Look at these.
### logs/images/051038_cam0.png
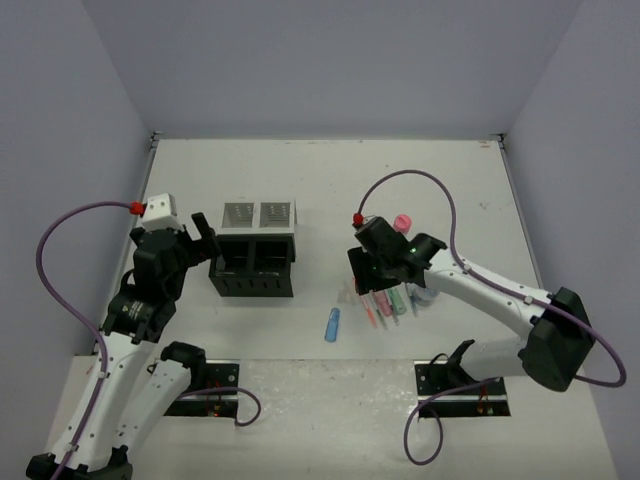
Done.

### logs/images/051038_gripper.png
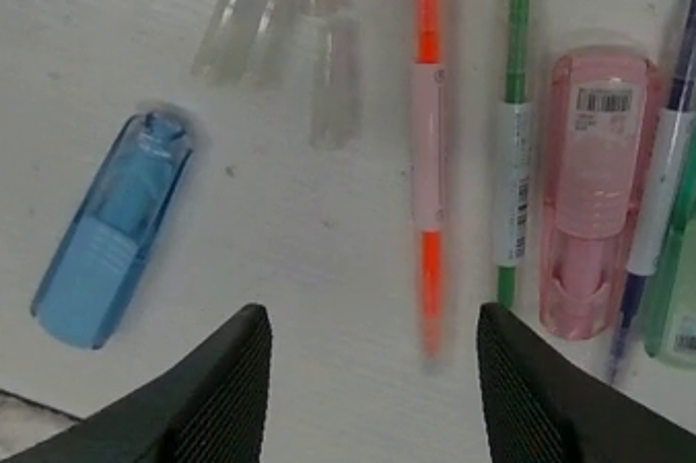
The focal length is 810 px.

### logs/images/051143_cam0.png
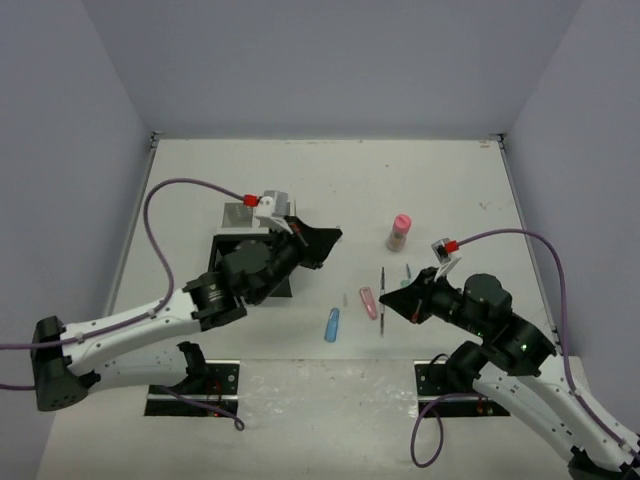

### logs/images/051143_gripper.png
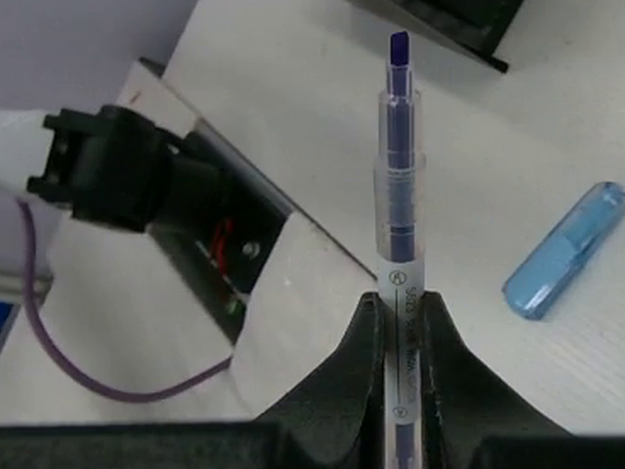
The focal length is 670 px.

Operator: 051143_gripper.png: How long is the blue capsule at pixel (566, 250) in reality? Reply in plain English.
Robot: Estimated 8.4 centimetres.
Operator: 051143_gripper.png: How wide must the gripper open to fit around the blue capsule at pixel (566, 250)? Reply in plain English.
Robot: 2.4 centimetres or so.
